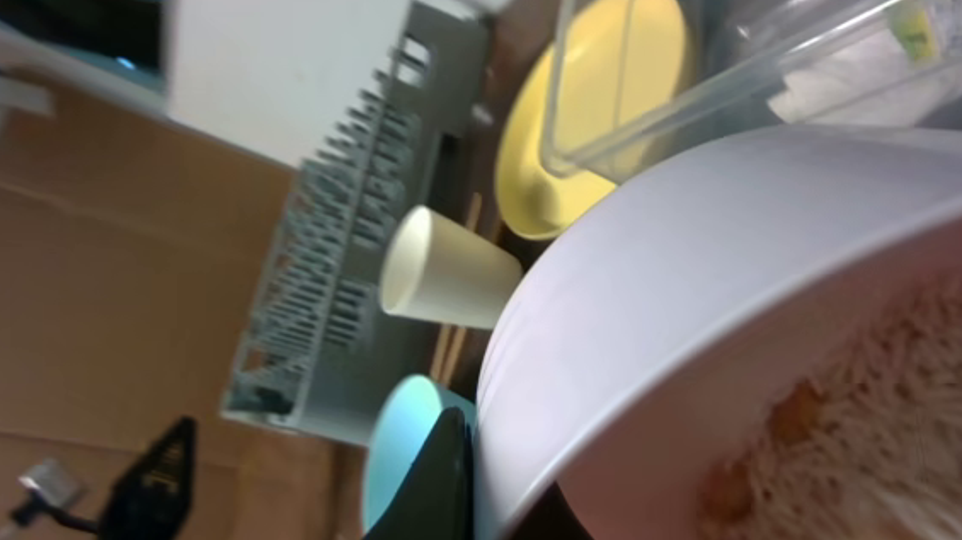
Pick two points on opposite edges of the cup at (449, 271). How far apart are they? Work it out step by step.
Physical size ≈ 6.8 cm
Edge pixels: (424, 319), (470, 232)
Size in the image = √((470 − 424)² + (319 − 232)²) = 98 px
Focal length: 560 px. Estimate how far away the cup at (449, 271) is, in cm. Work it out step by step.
Depth = focal length × physical size / size in the image = 560 × 6.8 / 98 = 38.9 cm
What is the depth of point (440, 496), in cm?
6.3
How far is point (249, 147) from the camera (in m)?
1.129
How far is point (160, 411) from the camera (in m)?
0.981
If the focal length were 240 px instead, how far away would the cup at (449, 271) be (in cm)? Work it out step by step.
Depth = focal length × physical size / size in the image = 240 × 6.8 / 98 = 16.7 cm
